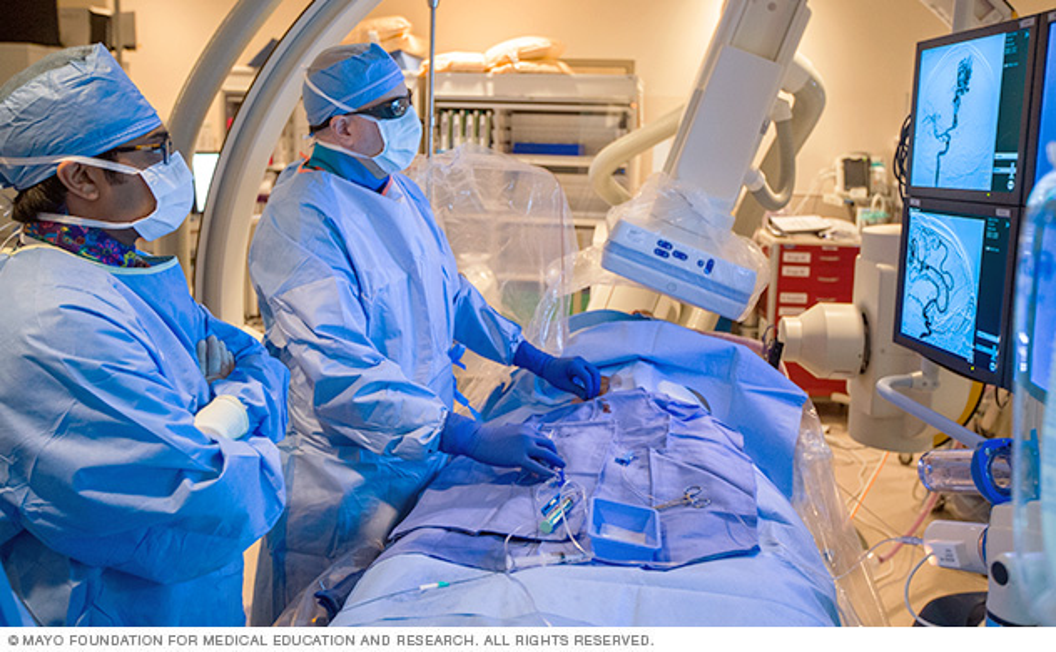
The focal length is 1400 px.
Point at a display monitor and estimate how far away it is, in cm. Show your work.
Pixel: (958, 286)
Endpoints: (951, 203), (966, 376)
Span in the image = √((966 − 951)² + (376 − 203)²) = 174 px
Physical span ≈ 32.3 cm
Distance = focal length × physical span / span in the image = 1400 × 32.3 / 174 = 259.9 cm
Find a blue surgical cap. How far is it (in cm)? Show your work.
Pixel: (348, 81)
Endpoints: (304, 101), (391, 59)
Span in the image = √((391 − 304)² + (101 − 59)²) = 97 px
Physical span ≈ 18.8 cm
Distance = focal length × physical span / span in the image = 1400 × 18.8 / 97 = 271.3 cm
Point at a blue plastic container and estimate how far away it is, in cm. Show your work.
Pixel: (624, 530)
Endpoints: (590, 519), (660, 545)
Span in the image = √((660 − 590)² + (545 − 519)²) = 75 px
Physical span ≈ 12.3 cm
Distance = focal length × physical span / span in the image = 1400 × 12.3 / 75 = 229.6 cm
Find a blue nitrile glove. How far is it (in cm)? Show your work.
Pixel: (500, 445)
Endpoints: (441, 432), (563, 460)
Span in the image = √((563 − 441)² + (460 − 432)²) = 125 px
Physical span ≈ 22.1 cm
Distance = focal length × physical span / span in the image = 1400 × 22.1 / 125 = 247.5 cm
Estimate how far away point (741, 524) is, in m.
2.275
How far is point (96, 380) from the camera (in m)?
1.975
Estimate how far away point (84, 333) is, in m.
1.995
